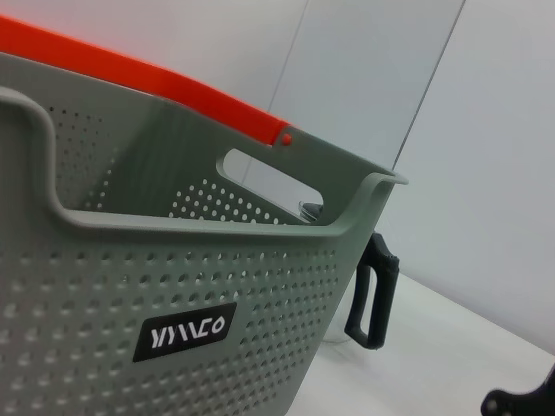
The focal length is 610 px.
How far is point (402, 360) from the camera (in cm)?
64.7
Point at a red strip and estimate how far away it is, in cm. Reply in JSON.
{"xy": [27, 41], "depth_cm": 42.8}
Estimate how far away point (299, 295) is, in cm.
35.7
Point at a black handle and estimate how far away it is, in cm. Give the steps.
Pixel: (376, 256)
Endpoints: (362, 346), (384, 241)
Span in the image = sqrt((384 - 362)^2 + (346 - 241)^2) = 107 px
Actual span: about 10.3 cm
Distance = focal length * actual span / span in the image = 610 * 10.3 / 107 = 58.7 cm
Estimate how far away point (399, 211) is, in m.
1.005
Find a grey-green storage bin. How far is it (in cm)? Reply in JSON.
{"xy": [112, 173], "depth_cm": 51.6}
